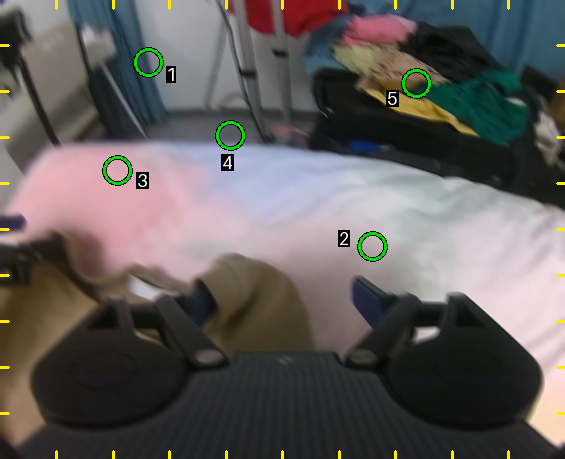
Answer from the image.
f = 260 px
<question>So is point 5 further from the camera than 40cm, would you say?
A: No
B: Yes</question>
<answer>B</answer>
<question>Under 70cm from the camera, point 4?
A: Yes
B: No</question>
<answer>B</answer>
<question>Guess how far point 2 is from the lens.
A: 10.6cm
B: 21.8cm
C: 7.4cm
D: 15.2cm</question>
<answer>B</answer>
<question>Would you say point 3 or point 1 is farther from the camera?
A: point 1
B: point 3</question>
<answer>A</answer>
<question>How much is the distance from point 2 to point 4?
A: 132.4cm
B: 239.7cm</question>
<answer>A</answer>
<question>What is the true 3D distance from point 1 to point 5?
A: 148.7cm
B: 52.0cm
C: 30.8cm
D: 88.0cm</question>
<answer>A</answer>
